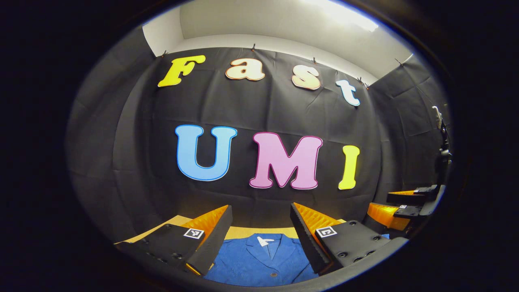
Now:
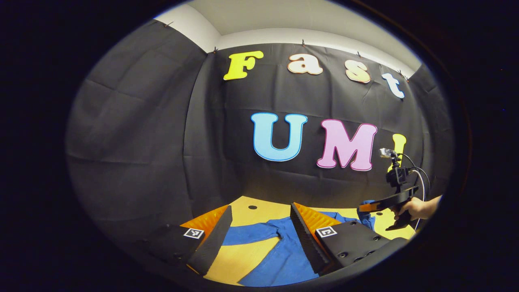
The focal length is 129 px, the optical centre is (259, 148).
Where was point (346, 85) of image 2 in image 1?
[289, 92]
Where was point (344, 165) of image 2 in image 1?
[282, 184]
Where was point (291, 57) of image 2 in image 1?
[233, 62]
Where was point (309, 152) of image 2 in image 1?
[240, 170]
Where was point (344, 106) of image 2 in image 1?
[283, 116]
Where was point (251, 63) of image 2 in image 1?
[189, 68]
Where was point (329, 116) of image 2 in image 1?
[264, 128]
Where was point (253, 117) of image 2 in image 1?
[177, 129]
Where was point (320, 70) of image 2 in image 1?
[261, 76]
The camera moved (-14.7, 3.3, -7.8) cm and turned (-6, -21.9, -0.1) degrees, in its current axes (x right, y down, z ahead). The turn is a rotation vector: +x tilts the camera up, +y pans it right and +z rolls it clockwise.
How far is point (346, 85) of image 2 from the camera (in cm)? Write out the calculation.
Same point in image 1: (289, 92)
Lens distortion: too large to triangulate
Estimated depth ≈ 58.3 cm
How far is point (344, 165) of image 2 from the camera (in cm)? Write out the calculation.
Same point in image 1: (282, 184)
Lens distortion: too large to triangulate
Estimated depth ≈ 62.6 cm
